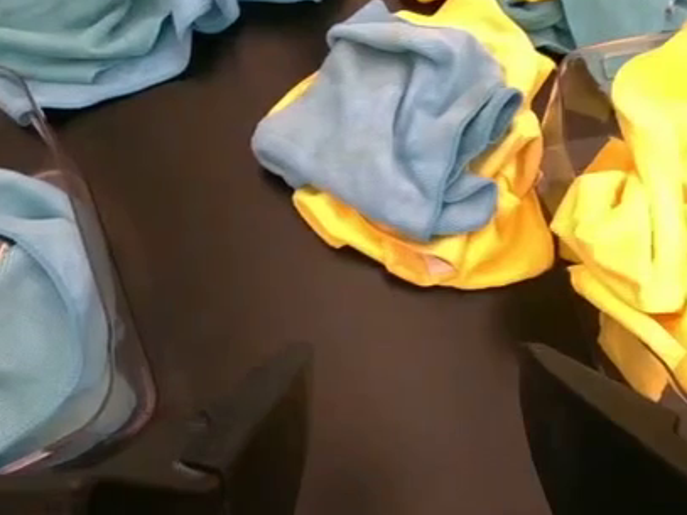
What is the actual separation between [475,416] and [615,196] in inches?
6.91

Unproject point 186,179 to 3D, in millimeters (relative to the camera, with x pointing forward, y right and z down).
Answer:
(461, -129, -64)

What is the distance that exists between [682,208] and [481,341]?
16.0cm

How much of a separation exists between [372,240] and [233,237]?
112mm

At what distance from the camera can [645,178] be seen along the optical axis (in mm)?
324

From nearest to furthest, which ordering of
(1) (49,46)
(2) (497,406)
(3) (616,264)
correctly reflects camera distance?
1. (3) (616,264)
2. (2) (497,406)
3. (1) (49,46)

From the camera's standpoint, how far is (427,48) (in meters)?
0.432

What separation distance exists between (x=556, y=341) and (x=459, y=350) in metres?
0.073

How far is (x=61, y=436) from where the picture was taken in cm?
33.2

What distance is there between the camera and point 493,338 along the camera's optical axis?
15.87 inches

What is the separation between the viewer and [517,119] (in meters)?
0.393

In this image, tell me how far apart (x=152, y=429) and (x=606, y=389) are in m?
0.364

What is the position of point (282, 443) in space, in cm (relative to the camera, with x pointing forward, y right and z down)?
(7.9, -0.9, 2.7)

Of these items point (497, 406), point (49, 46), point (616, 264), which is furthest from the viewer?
point (49, 46)

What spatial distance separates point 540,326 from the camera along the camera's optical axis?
15.96 inches

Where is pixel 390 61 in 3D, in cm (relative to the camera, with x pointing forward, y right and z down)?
(44.7, 3.9, -15.9)

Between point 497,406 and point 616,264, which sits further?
point 497,406

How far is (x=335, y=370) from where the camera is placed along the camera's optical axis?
39.8 centimetres

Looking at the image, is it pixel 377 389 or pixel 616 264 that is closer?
pixel 616 264

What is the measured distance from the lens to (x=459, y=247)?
1.285 feet

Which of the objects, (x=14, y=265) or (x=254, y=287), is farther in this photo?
(x=254, y=287)

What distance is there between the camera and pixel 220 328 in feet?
1.353

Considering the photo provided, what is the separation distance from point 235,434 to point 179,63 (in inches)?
19.16
